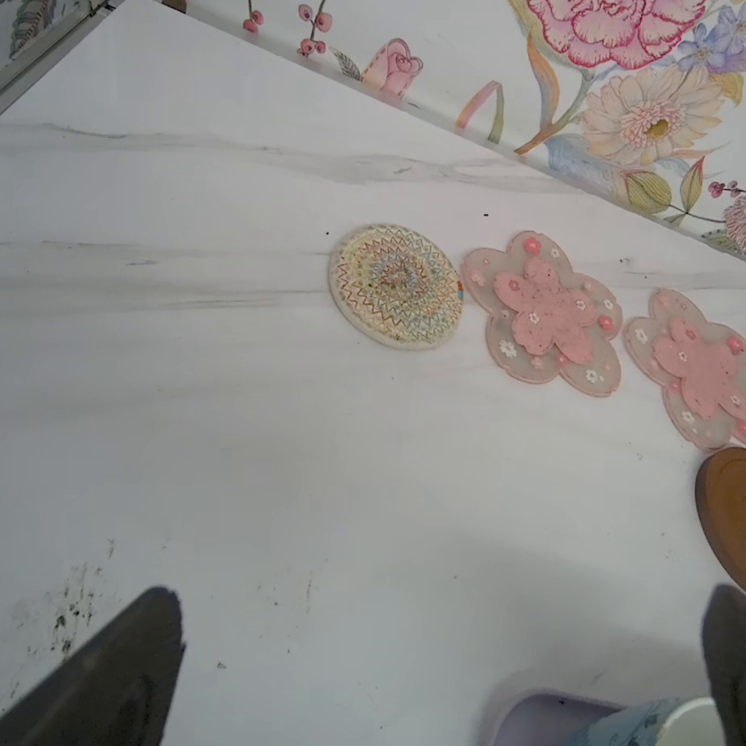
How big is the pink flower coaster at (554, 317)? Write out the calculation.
Physical size ≈ 14.2 cm
Edge pixels: (517, 235), (579, 390)
Size in the image = √((579 - 517)² + (390 - 235)²) = 167 px
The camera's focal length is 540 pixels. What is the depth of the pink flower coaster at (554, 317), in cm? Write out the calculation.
Distance from the camera = focal length · physical size / size in the image = 540 · 14.2 / 167 = 45.9 cm
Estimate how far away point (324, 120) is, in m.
0.480
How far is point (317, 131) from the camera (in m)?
0.467
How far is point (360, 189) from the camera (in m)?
0.449
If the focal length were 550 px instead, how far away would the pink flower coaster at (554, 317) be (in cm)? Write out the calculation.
Distance from the camera = focal length · physical size / size in the image = 550 · 14.2 / 167 = 46.8 cm
